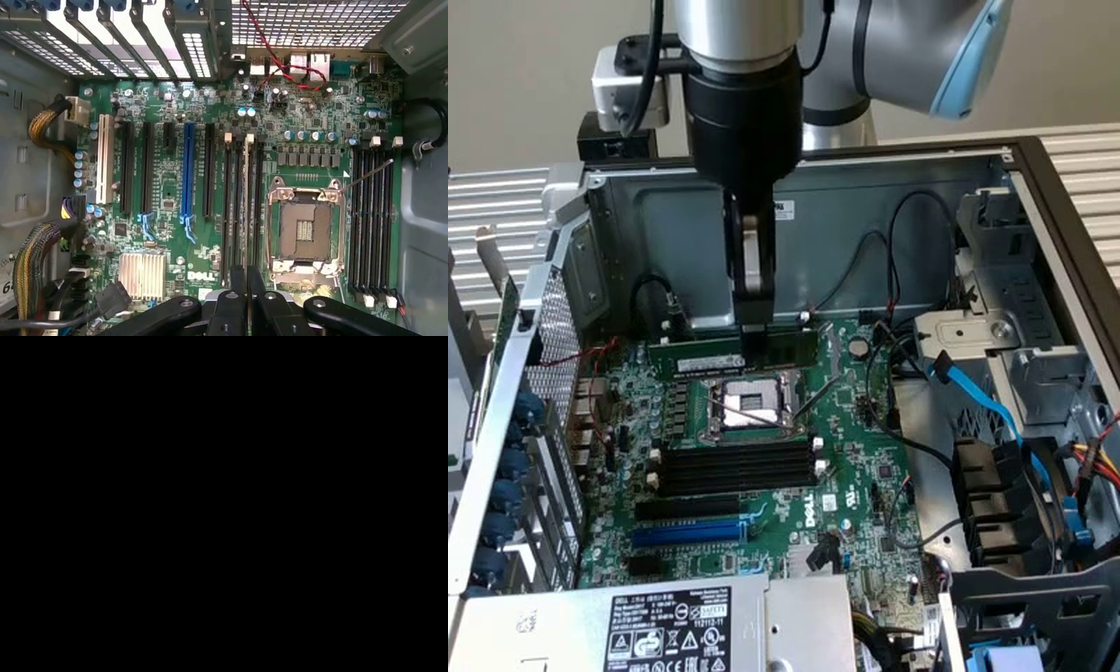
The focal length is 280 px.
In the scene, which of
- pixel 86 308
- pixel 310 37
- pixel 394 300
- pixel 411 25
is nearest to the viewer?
pixel 411 25

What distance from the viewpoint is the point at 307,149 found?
0.885 feet

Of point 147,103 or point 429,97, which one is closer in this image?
point 429,97

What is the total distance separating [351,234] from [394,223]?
0.142 ft

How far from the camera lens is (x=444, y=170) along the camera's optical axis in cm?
21.7

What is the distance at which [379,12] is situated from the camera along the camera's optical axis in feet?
0.590

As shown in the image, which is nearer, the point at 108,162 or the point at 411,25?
the point at 411,25

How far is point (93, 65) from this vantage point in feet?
0.795

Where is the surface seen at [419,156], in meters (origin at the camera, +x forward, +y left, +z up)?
(0.243, -0.175, 0.013)

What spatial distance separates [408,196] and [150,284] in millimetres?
262

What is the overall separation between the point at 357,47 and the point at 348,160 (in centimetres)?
10.2

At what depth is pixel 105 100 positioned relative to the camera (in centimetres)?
27.8

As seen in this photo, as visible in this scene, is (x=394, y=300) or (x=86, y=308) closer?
(x=394, y=300)

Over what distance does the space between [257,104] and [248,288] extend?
19.7cm

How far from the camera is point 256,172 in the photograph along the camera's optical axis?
0.270 m

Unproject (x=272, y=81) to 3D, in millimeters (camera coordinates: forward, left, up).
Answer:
(271, -48, 88)

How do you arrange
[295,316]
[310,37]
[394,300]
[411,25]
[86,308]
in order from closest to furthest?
[295,316] < [411,25] < [310,37] < [394,300] < [86,308]

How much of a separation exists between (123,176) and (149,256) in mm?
82

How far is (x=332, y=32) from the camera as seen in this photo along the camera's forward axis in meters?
0.209

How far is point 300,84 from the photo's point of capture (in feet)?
0.877

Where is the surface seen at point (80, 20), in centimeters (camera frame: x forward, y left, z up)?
(17.2, 9.0, 9.5)

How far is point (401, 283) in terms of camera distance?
25.8cm

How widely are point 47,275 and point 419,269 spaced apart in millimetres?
341
